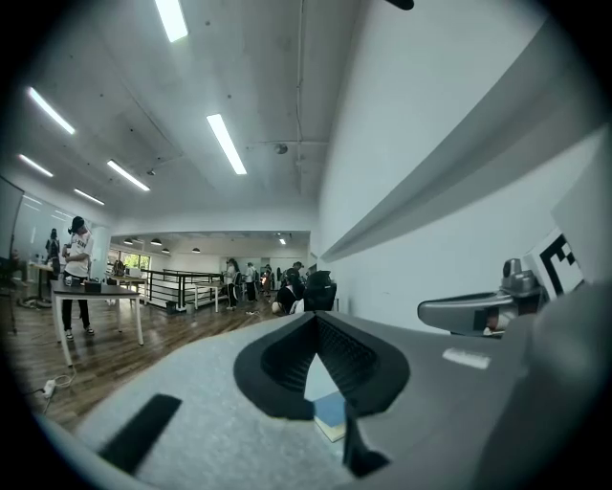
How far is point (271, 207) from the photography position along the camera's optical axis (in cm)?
332.8

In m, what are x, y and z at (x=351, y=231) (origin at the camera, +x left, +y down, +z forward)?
(-0.356, -0.103, 1.194)

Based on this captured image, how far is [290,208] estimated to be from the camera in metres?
3.354

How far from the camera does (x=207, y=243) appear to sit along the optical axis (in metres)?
4.191

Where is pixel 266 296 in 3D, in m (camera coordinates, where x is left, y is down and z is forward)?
(1.451, 1.791, 4.609)

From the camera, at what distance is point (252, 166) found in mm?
2558

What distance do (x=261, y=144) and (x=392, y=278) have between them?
259.7 cm

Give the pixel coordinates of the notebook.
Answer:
(331,413)

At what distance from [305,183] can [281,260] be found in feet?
8.495

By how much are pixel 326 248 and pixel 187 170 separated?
3.548 meters

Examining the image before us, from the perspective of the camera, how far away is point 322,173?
8.417 ft

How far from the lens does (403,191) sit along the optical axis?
0.583 meters

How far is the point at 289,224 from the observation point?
328.3 cm

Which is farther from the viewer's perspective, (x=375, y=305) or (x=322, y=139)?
(x=322, y=139)

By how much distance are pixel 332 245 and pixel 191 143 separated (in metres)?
3.062

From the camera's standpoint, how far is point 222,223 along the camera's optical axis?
318.0cm

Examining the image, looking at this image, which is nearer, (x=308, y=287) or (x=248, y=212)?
(x=308, y=287)

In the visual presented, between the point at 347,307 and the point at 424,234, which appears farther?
the point at 347,307
